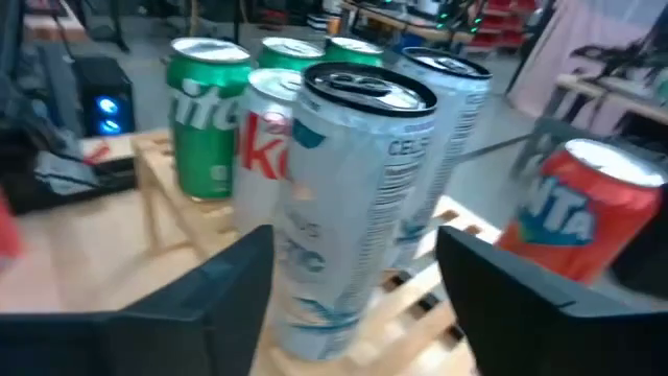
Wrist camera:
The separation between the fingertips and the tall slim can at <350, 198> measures 3.0 cm.
